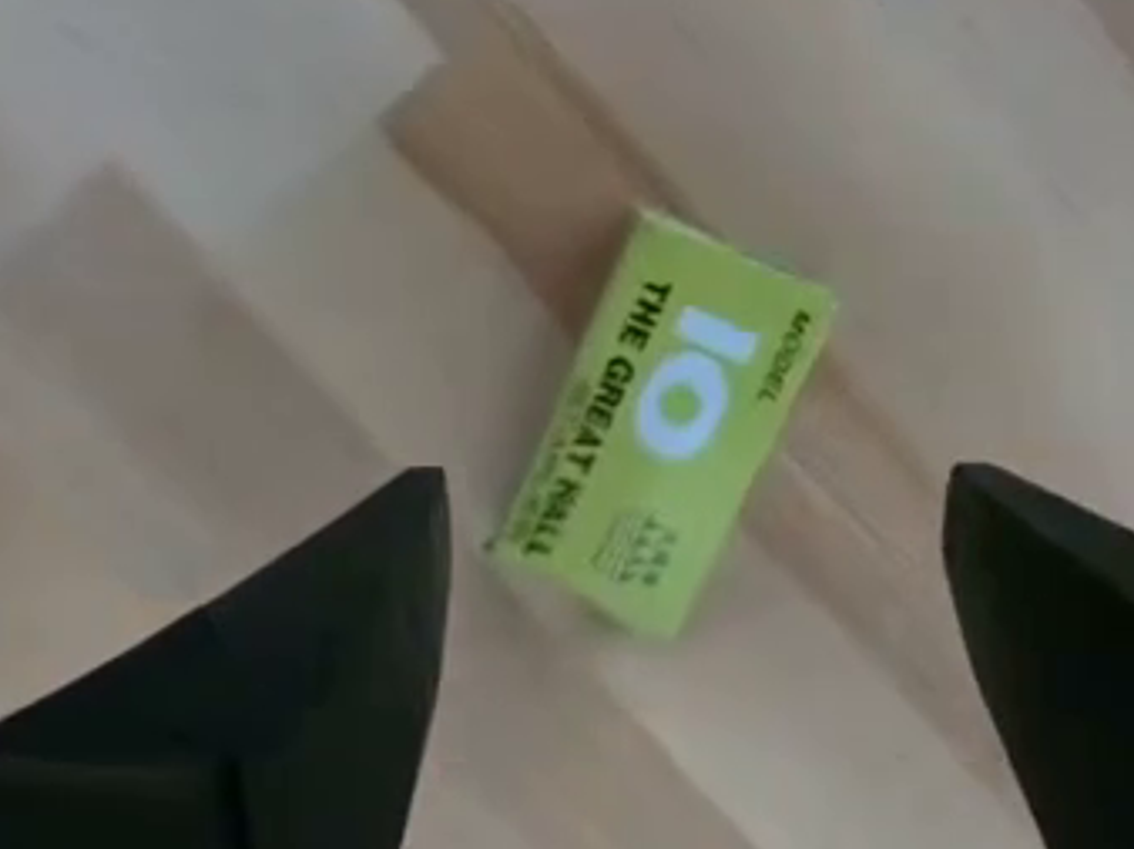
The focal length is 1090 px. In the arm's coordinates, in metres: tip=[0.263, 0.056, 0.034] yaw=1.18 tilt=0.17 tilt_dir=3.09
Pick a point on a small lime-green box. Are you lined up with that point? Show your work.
Small lime-green box: pixel (706, 333)
Spot straight below the gripper: (718, 430)
Error right in the image ~ -0.002 m
Error up in the image ~ 0.013 m
Image right, in the arm's axes = (cos(yaw), sin(yaw)) = (cos(1.18), sin(1.18)) = (0.381, 0.925)
Image up, in the arm's axes = (-sin(yaw), cos(yaw)) = (-0.925, 0.381)
Move = error right * image right + error up * image up = -0.002 * (0.381, 0.925) + 0.013 * (-0.925, 0.381) = (-0.013, 0.003) m
Target = tip + move = (0.263, 0.056) + (-0.013, 0.003) = (0.250, 0.059) m
Distance to move = sqrt((-0.013)**2 + 0.003**2) = 0.013 m
Lined up (within 0.02 m)? 0.013 < 0.02, so yes
